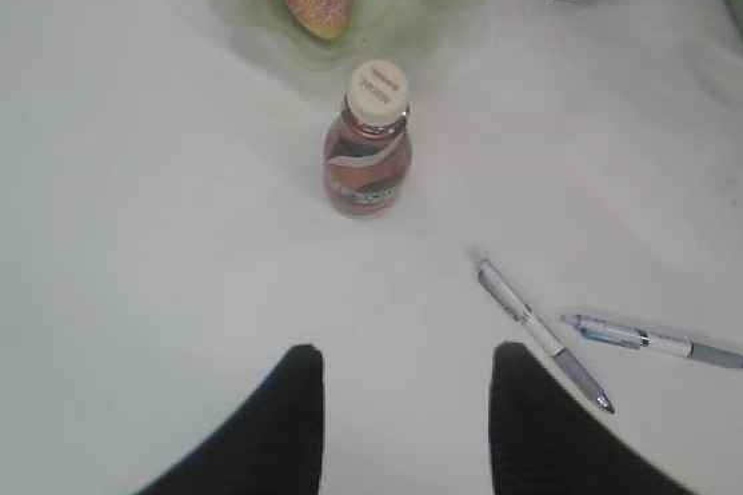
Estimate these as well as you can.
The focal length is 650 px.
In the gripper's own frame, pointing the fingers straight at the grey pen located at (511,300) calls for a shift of 8 centimetres right and 15 centimetres down.
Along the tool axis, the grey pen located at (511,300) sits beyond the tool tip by 32 centimetres.
